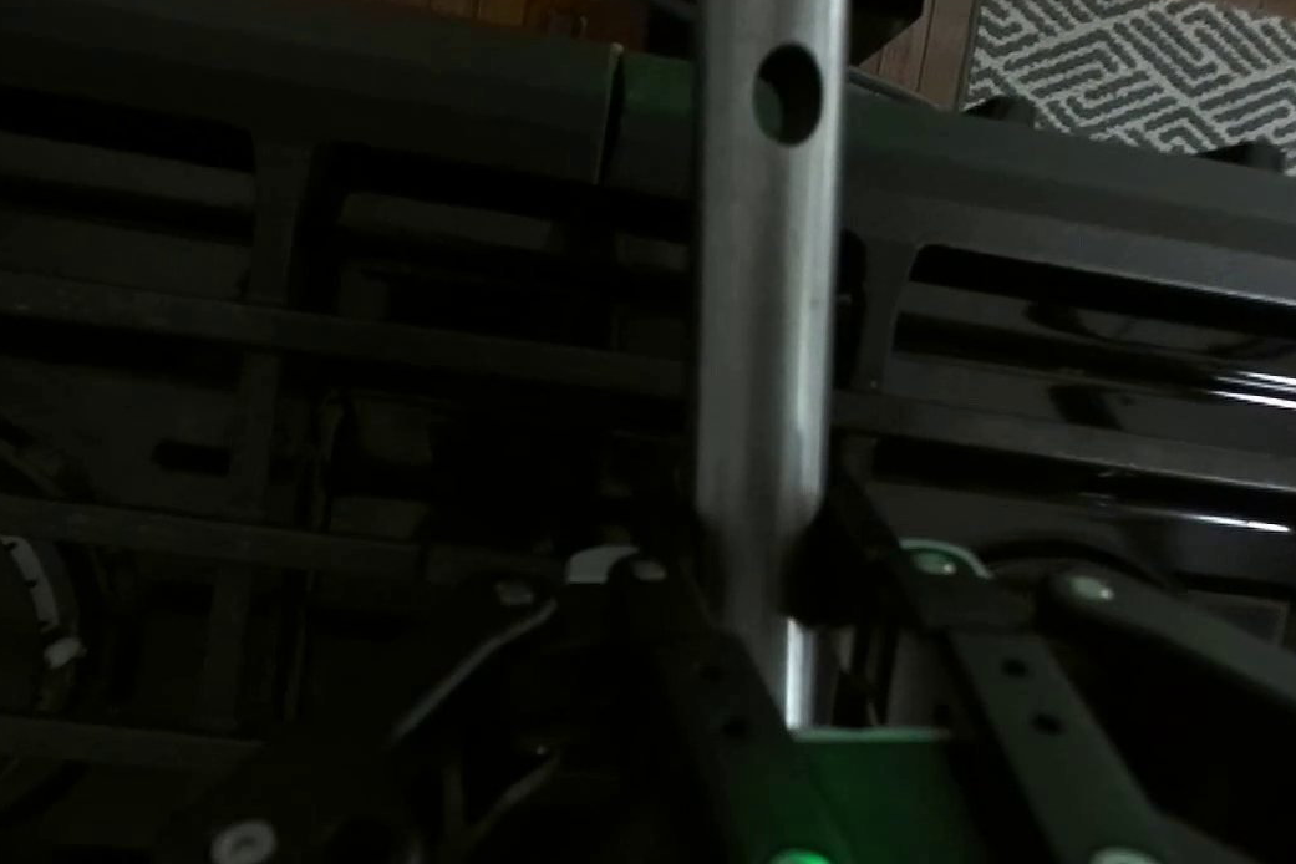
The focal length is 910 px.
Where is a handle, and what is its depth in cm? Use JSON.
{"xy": [768, 291], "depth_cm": 15.2}
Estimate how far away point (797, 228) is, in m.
0.15
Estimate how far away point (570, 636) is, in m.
0.12
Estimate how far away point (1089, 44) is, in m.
1.24
